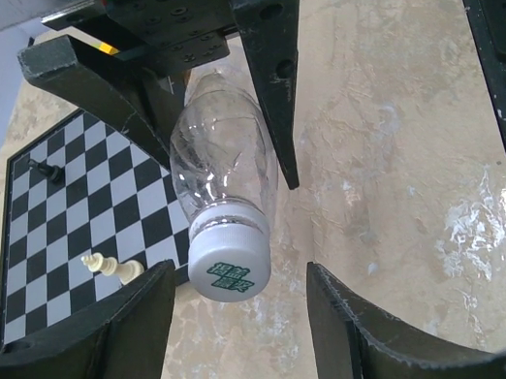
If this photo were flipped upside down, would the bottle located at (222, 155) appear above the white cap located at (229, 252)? No.
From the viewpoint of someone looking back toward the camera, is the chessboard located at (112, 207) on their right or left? Right.
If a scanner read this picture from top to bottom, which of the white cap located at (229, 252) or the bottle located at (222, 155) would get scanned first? The bottle.
